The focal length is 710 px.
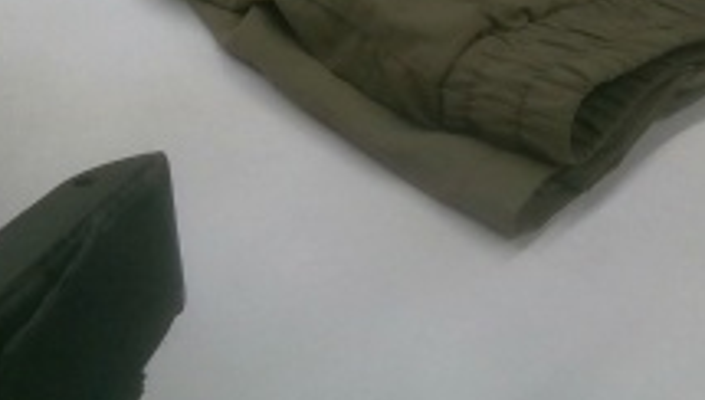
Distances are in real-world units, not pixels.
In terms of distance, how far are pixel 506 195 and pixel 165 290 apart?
0.13 m

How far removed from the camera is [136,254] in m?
0.08

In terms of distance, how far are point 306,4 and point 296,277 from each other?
0.10m

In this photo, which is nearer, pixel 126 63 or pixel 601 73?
pixel 601 73

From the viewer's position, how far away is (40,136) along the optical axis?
0.25m

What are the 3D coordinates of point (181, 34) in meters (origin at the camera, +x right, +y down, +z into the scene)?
(-0.068, -0.067, 0.292)

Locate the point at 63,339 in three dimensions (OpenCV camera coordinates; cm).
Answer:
(-2.7, 1.3, 7.3)

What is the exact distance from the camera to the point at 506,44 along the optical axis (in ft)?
0.72

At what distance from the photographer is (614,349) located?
0.18 meters

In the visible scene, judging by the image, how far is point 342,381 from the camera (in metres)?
0.17

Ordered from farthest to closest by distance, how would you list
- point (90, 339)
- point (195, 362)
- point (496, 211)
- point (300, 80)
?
point (300, 80)
point (496, 211)
point (195, 362)
point (90, 339)

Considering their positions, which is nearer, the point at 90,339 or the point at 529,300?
the point at 90,339

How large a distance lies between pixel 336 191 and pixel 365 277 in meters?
0.04

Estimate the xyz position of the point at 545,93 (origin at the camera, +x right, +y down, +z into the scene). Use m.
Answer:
(0.057, -0.031, 0.201)

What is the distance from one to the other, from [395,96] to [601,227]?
3.06 inches

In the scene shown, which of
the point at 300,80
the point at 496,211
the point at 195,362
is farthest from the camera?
the point at 300,80

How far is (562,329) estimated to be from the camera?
18.2cm

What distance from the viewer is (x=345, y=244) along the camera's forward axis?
0.21 meters

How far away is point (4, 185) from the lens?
0.23 metres

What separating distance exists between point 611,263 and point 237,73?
15.2 centimetres

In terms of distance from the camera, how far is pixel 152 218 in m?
0.09

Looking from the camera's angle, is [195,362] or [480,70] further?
[480,70]
